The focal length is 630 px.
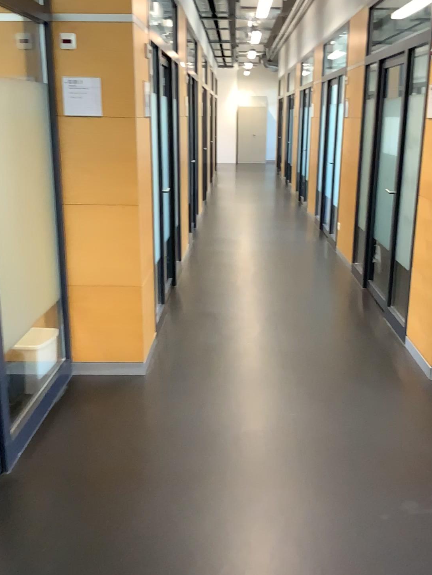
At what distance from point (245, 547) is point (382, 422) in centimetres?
127

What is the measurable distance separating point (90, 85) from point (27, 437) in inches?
75.6

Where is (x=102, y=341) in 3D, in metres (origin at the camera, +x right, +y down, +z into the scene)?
(-0.71, 0.34, 3.98)

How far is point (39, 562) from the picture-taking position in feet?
7.65

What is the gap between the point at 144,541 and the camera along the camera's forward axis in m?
2.44

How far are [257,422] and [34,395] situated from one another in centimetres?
118

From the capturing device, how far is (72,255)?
382 centimetres

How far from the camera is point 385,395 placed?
12.1 feet

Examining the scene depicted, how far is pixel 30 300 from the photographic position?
148 inches

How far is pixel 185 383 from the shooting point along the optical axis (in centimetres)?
388

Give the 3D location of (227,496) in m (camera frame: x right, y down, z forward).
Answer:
(0.05, 0.90, 2.72)

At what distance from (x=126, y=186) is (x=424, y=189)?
184 cm

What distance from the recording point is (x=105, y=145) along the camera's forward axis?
3.63m

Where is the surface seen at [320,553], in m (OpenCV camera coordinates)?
(0.39, 0.99, 2.37)

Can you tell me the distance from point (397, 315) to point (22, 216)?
8.68ft

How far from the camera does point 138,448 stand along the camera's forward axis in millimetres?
3115

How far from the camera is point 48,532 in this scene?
2497 mm

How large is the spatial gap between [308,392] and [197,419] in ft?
2.36
